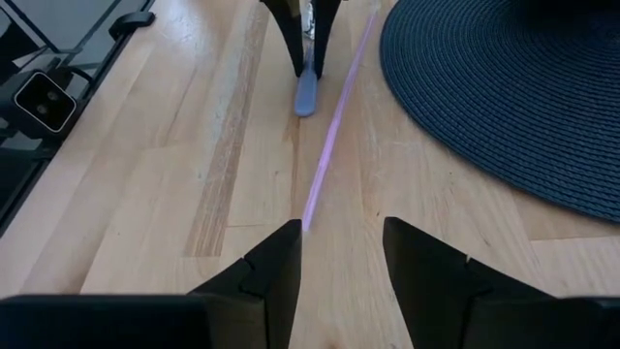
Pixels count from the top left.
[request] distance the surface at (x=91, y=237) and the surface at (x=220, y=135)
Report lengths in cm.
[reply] 12.4
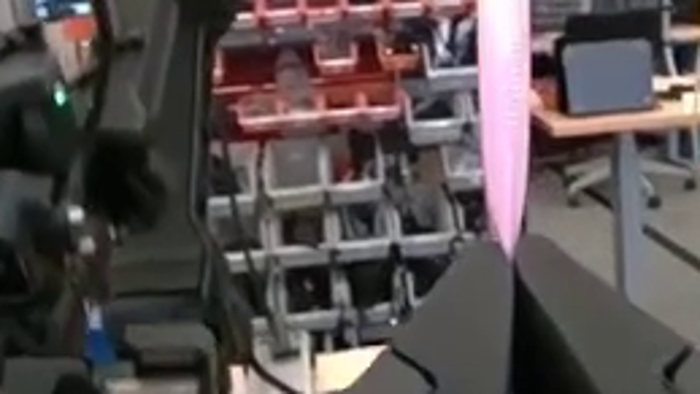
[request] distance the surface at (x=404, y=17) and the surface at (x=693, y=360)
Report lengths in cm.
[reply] 211.5
